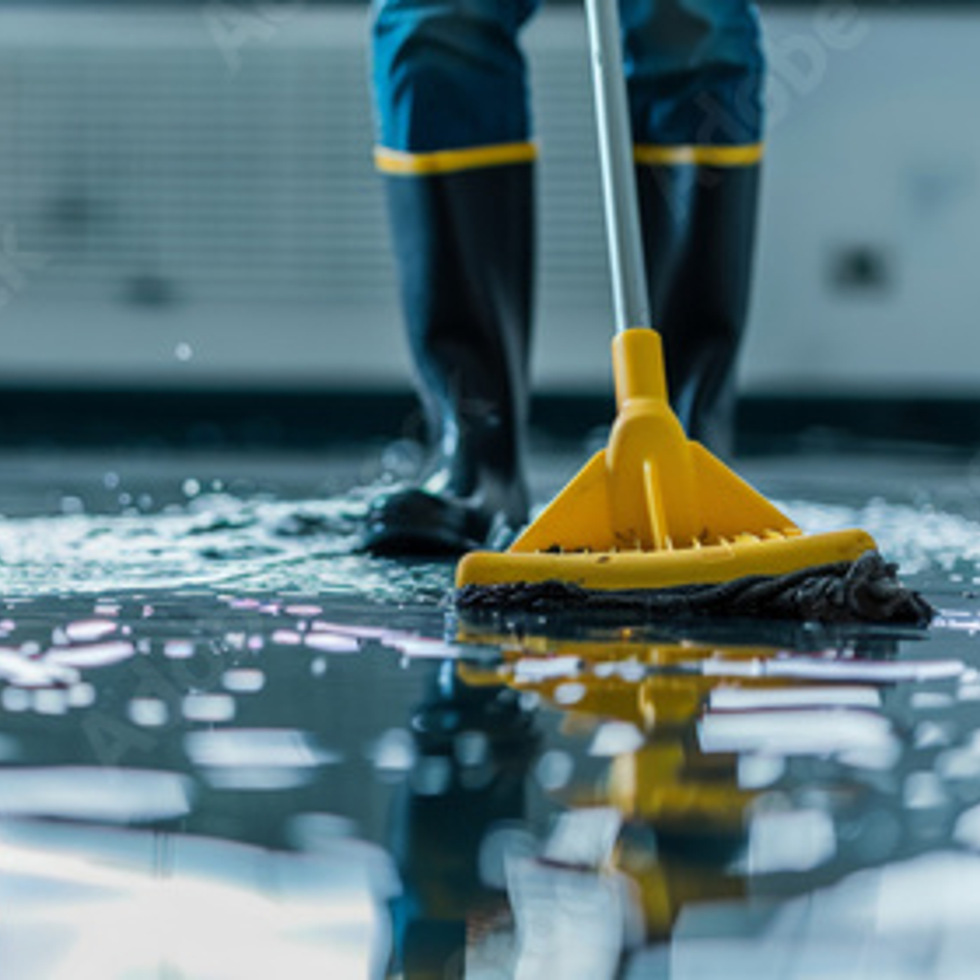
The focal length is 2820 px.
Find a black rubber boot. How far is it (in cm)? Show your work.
Pixel: (463, 358)
Endpoints: (456, 551), (474, 169)
Span in pixels = √((474 − 456)² + (551 − 169)²) = 382 px
True span ≈ 31.2 cm
Distance = focal length × true span / span in pixels = 2820 × 31.2 / 382 = 230.3 cm
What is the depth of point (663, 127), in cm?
232.7
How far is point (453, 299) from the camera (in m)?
2.30
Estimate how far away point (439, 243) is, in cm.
230.1
